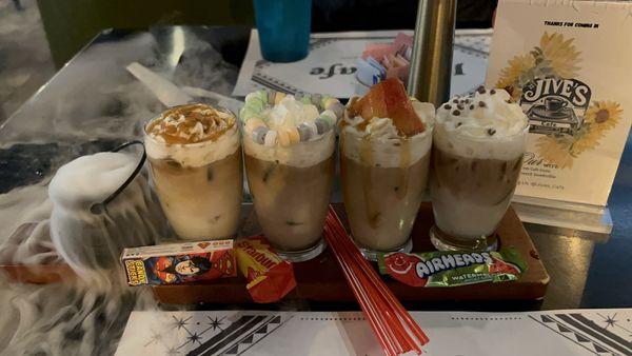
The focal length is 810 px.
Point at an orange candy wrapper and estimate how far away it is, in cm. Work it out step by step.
Location: (263, 270)
Edges: (243, 239), (281, 297)
Size in the image = √((281 − 243)² + (297 − 239)²) = 69 px
Physical size ≈ 4.4 cm
Distance from the camera = focal length × physical size / size in the image = 810 × 4.4 / 69 = 51.7 cm
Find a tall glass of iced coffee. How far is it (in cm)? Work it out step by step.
Location: (384, 165)
Edges: (374, 258), (391, 79)
Size in the image = √((391 − 374)² + (258 − 79)²) = 180 px
Physical size ≈ 11.1 cm
Distance from the camera = focal length × physical size / size in the image = 810 × 11.1 / 180 = 50.0 cm
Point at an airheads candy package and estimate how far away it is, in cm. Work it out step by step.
Location: (452, 267)
Edges: (379, 268), (526, 265)
Size in the image = √((526 − 379)² + (268 − 265)²) = 147 px
Physical size ≈ 9.2 cm
Distance from the camera = focal length × physical size / size in the image = 810 × 9.2 / 147 = 50.7 cm
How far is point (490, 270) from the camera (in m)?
0.506
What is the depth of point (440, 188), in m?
0.529
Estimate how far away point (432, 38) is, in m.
0.606
